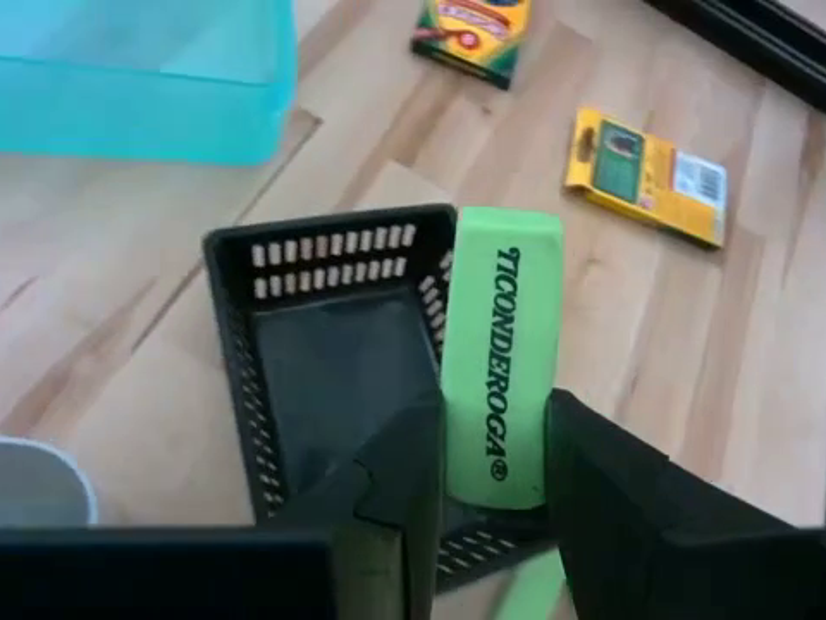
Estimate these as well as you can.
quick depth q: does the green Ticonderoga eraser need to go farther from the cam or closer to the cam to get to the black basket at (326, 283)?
farther
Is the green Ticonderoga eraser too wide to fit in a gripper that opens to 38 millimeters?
No
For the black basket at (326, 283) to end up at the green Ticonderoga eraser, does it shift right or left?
right
